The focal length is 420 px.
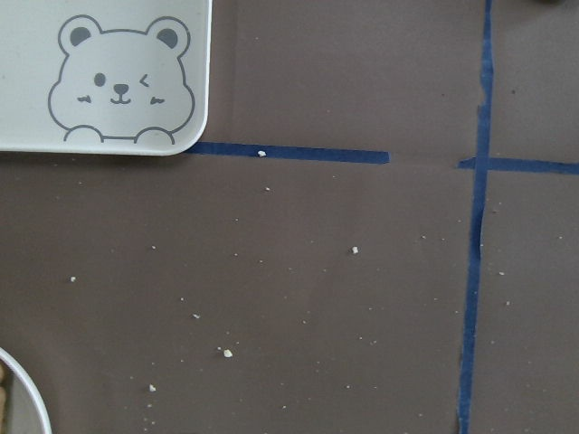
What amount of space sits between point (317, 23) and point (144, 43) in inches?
5.47

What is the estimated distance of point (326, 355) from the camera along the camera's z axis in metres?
0.329

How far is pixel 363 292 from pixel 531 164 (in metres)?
0.166

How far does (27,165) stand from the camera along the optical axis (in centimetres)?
33.5

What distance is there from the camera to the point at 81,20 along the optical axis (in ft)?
1.093

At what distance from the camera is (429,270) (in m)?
0.328

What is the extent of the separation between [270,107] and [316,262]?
128 millimetres

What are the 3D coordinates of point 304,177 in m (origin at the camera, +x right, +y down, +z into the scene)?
(0.011, -0.030, 0.330)

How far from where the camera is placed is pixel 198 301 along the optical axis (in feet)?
1.087

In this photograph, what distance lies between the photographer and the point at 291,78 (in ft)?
1.086

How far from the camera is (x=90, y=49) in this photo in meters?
0.333

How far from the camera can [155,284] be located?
1.091 feet

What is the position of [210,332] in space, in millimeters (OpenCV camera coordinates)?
(-64, 92, 331)

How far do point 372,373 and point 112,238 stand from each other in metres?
0.232

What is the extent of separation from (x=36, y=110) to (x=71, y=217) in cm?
9.0

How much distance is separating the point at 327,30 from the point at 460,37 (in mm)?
105

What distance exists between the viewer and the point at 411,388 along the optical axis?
1.073 ft

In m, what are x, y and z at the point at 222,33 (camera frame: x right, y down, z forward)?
(-0.054, -0.145, 0.332)
